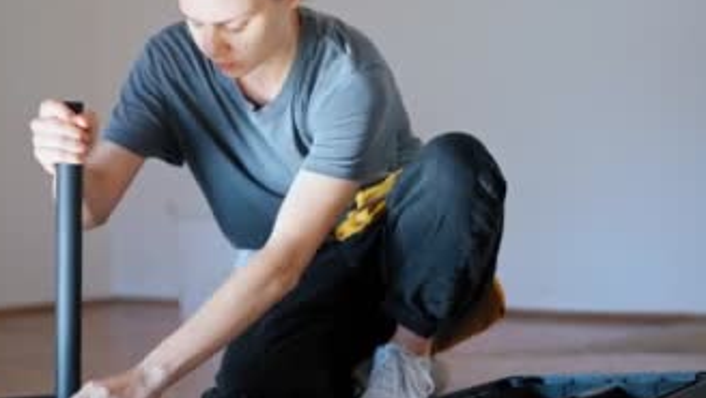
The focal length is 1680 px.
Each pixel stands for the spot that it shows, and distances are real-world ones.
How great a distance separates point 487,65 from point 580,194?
1.35 ft

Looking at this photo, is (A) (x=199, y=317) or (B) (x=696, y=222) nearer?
(A) (x=199, y=317)

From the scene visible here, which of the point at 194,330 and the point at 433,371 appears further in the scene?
the point at 433,371

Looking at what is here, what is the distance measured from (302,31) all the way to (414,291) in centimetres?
41

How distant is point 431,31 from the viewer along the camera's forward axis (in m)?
4.29

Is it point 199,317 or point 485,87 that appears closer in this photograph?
point 199,317

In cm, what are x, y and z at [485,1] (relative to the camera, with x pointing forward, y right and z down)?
(420, 33, -50)

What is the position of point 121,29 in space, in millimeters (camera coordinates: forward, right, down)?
(4792, -660, -485)

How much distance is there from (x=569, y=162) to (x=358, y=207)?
5.87 ft

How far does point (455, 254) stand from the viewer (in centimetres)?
232

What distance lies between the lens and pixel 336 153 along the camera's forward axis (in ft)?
6.71

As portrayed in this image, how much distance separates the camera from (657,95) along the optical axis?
12.9 feet

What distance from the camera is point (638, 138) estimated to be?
157 inches

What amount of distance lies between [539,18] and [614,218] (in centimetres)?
53

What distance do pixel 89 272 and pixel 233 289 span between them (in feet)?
9.71

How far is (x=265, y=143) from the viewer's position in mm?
2278

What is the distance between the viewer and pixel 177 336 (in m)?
1.91

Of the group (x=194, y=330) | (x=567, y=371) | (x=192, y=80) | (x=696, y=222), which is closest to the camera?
(x=194, y=330)

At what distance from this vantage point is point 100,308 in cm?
466

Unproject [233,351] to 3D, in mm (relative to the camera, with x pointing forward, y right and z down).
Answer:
(2380, -169, 217)

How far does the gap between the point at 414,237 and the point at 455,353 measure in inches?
44.9

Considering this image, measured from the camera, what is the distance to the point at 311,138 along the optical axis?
7.33 ft

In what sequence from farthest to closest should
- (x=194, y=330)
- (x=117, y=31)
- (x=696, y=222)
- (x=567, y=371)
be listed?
1. (x=117, y=31)
2. (x=696, y=222)
3. (x=567, y=371)
4. (x=194, y=330)
